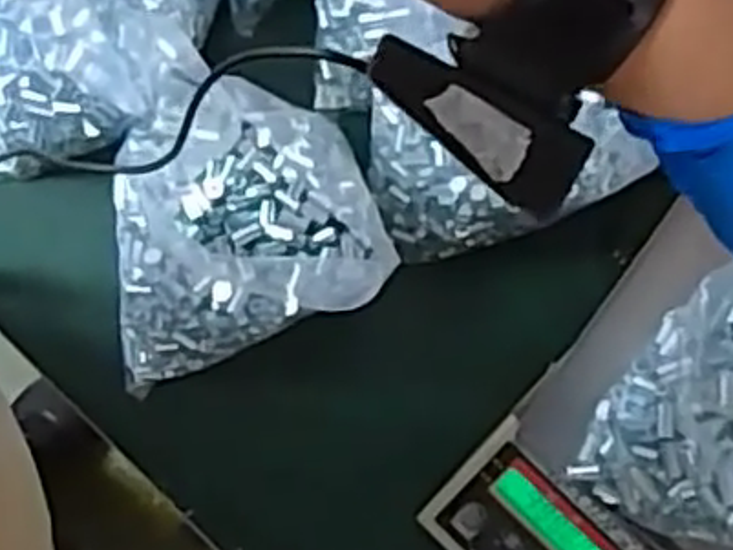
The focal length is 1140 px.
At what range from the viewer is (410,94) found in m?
0.342

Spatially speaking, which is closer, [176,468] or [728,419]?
[728,419]

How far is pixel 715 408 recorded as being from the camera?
510mm

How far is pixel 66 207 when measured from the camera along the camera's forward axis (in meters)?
0.731

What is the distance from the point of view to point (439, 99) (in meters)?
0.339

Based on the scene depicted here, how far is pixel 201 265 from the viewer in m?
0.630

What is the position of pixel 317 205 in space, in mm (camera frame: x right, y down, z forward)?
(-28, -39, 645)

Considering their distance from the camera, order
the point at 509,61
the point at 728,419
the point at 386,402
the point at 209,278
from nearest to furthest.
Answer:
the point at 509,61 < the point at 728,419 < the point at 209,278 < the point at 386,402

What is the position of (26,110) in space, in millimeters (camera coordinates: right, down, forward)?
(-203, -98, 680)

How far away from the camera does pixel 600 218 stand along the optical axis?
69.1cm

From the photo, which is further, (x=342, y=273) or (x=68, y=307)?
(x=68, y=307)

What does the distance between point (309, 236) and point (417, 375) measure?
125 millimetres

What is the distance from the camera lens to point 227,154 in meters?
0.646

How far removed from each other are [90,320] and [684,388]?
1.208 feet

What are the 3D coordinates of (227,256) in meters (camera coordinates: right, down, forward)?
(-0.077, -0.010, 0.633)

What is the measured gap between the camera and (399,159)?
26.21 inches

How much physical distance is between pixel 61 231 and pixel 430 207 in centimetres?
23.9

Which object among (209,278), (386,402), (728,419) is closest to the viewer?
(728,419)

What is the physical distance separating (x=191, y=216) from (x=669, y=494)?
295 mm

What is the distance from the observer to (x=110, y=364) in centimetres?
70.3

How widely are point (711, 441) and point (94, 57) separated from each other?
0.393 meters
